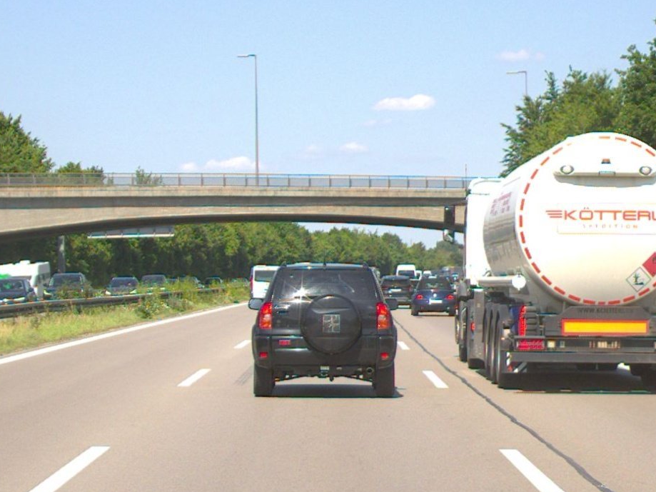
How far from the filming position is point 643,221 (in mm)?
30627

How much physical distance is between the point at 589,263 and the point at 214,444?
10395 mm

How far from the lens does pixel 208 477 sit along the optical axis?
18.0 m

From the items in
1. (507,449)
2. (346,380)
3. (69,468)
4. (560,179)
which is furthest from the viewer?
(560,179)

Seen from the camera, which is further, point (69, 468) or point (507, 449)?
point (507, 449)

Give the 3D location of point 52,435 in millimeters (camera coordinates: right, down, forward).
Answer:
(-2508, 1719, 22281)

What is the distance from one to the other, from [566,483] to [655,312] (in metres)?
13.9

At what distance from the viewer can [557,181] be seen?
101ft

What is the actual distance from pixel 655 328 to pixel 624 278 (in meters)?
0.76

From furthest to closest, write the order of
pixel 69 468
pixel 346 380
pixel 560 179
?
pixel 560 179, pixel 346 380, pixel 69 468

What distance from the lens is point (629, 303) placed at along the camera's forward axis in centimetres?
3098

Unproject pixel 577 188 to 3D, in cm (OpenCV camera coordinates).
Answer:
(315, -72, 3079)

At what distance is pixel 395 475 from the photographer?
18301 millimetres

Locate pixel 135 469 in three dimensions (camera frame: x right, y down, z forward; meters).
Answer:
(-1.48, 1.71, 18.78)

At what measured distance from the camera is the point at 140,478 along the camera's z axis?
17920mm

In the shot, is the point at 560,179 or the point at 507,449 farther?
the point at 560,179

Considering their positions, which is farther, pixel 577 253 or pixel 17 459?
pixel 577 253

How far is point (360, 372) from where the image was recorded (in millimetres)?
28454

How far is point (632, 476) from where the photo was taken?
18.7 metres

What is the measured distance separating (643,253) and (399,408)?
5.01 m

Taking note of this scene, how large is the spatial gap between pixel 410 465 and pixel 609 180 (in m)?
12.2

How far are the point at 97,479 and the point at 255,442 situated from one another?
4003 millimetres

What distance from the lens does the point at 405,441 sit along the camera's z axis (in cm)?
2204
